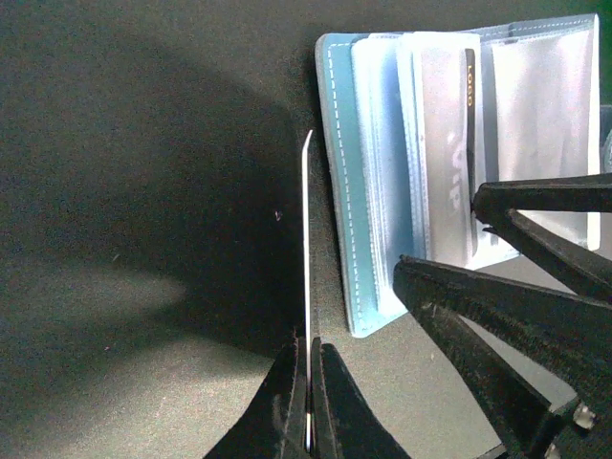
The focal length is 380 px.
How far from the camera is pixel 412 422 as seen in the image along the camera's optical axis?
171 mm

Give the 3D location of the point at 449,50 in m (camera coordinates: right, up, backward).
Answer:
(0.047, 0.060, -0.123)

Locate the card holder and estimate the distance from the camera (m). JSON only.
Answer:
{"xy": [339, 191], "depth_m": 0.119}

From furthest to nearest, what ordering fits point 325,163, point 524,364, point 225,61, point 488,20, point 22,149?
point 524,364
point 488,20
point 325,163
point 225,61
point 22,149

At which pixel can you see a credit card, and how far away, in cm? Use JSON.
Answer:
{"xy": [306, 239], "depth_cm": 12.2}

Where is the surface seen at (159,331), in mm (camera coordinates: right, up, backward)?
(-40, -27, -103)

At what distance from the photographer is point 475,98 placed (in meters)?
0.138

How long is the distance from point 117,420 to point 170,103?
0.085 metres

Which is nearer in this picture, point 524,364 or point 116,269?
point 116,269

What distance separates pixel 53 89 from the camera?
0.083 meters

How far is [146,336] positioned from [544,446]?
11.2cm

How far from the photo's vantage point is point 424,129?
0.123 meters

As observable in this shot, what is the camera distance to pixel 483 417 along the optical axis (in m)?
0.207

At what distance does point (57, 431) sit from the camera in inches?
3.64

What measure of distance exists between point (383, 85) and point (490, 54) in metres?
0.060

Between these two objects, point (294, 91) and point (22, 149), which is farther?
point (294, 91)

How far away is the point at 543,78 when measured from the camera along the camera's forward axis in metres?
0.153

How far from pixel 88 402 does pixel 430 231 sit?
0.383ft

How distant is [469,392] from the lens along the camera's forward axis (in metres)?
0.194
